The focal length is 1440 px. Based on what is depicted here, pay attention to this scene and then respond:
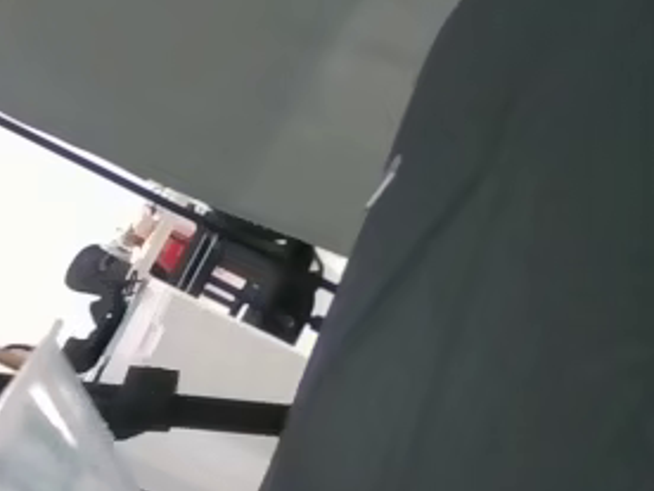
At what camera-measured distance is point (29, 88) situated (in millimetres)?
1995

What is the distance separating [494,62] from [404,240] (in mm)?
102

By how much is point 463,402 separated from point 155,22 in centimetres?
144.1

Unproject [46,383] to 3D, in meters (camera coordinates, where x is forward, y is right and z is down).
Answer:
(0.163, -0.031, 0.015)

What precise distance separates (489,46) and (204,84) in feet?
3.871

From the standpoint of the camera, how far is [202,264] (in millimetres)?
3686

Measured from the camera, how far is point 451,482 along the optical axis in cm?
44.9

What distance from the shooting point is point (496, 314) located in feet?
1.616

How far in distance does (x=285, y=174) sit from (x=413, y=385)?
4.789ft

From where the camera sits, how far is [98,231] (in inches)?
221.43

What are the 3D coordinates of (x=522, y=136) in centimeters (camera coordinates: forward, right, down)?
(59.2, 8.1, -4.5)

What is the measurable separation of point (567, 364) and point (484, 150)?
0.260 meters

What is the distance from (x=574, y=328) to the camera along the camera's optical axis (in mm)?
407

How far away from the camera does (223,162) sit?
2015 millimetres

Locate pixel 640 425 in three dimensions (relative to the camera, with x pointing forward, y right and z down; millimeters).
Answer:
(330, 72, 42)

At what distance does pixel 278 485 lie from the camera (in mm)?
718

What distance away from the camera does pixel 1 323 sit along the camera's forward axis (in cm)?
577.0

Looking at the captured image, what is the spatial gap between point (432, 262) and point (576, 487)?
292 millimetres
